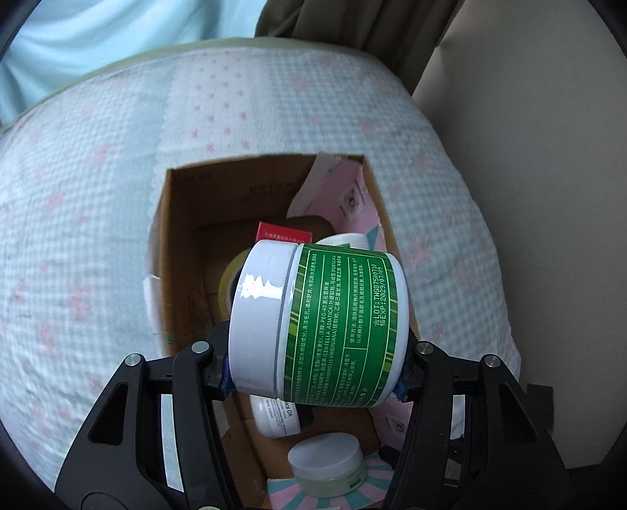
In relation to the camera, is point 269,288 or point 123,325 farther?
point 123,325

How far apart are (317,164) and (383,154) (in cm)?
19.9

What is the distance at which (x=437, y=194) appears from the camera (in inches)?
14.05

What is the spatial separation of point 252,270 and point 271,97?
1.231 ft

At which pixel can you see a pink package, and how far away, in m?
[349, 196], 0.238 m

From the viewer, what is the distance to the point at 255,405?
16.8 centimetres

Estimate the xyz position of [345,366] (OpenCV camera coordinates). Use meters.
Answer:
(0.010, 0.040, 0.070)

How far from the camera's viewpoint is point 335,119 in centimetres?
36.3

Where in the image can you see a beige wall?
(529, 157)

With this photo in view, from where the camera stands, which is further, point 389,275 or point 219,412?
point 219,412

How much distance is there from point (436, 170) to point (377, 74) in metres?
0.287

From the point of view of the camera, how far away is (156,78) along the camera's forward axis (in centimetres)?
31.7

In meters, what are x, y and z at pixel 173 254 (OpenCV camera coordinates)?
(-0.102, 0.010, 0.155)

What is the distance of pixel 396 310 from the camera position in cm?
7.6

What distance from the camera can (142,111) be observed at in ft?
0.947

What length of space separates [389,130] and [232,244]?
331 millimetres

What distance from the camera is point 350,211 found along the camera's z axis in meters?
0.242

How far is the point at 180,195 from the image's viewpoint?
185 millimetres

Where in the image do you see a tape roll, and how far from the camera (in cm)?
(229,283), 20.2 cm

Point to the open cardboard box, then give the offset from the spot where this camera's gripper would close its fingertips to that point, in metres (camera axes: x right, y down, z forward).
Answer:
(184, 220), offset (-0.115, -0.054, 0.064)

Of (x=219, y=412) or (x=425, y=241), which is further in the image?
(x=425, y=241)

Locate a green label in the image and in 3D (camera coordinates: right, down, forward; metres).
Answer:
[318, 326], at (0.002, 0.026, 0.071)
